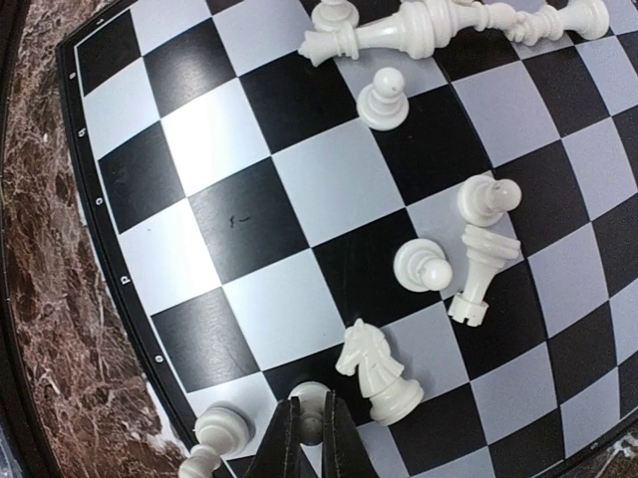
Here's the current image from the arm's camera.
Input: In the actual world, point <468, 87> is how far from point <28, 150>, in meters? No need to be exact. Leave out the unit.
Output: 0.21
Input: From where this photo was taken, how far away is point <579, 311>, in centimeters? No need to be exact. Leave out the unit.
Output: 9
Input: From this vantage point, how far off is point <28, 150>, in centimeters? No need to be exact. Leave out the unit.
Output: 14
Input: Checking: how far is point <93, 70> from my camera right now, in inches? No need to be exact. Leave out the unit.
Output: 4
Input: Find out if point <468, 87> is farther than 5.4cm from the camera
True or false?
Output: True
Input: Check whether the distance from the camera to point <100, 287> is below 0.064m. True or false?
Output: False
